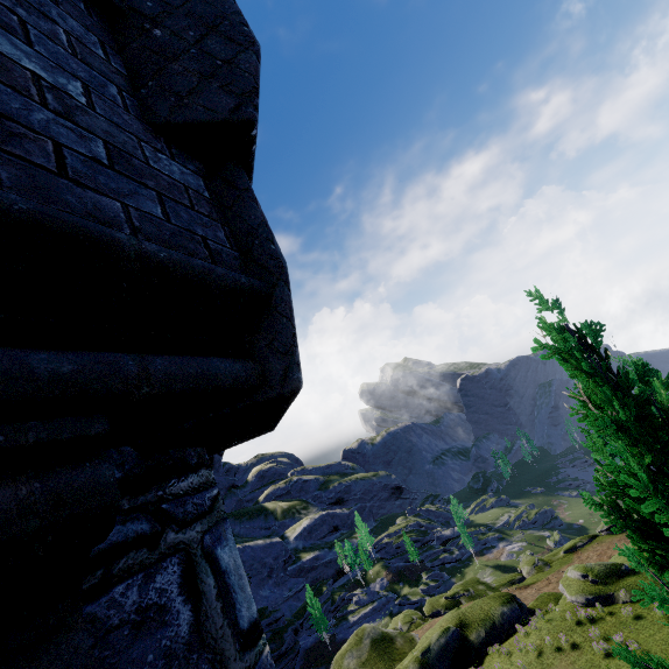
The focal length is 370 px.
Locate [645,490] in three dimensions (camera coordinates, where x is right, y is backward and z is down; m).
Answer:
(3.21, -3.84, 1.61)

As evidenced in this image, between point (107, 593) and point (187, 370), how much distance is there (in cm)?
69

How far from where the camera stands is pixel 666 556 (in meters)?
4.15

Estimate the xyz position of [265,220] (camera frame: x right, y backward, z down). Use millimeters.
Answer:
(-366, -1969, -602)

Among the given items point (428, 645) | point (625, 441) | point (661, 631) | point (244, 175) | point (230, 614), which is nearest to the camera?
point (230, 614)

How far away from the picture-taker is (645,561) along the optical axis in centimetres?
409

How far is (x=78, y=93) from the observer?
4.58 feet

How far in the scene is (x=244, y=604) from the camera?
61.7 inches

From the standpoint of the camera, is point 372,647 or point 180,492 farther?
point 372,647

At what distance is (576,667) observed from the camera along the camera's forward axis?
2222 cm

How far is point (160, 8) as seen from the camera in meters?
2.06

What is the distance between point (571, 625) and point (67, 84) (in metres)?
35.1

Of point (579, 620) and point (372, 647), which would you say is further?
point (372, 647)

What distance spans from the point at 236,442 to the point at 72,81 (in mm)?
1791

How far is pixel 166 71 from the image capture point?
1.87m

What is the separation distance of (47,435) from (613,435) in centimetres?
499

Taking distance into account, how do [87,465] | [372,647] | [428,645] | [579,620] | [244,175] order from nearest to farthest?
[87,465]
[244,175]
[579,620]
[428,645]
[372,647]

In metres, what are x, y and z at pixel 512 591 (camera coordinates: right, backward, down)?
(24.67, -51.92, 35.61)

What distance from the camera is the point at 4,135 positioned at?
1022mm

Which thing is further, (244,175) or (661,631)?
(661,631)

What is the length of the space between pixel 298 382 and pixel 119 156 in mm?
1129

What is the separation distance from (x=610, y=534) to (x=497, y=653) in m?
42.8

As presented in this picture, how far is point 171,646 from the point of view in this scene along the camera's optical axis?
1201 mm
